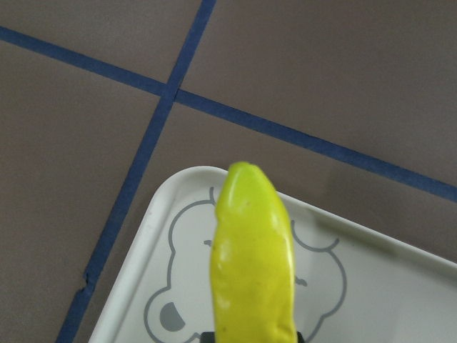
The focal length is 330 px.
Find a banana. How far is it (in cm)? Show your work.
Pixel: (253, 264)
Edges: (211, 254), (292, 251)
Size in pixels = √((292 - 211)² + (254 - 251)²) = 81 px
Real size ≈ 3.5 cm
Depth = focal length · real size / size in pixels = 330 · 3.5 / 81 = 14.3 cm
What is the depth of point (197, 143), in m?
0.22
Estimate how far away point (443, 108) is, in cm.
22.0
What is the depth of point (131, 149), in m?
0.22
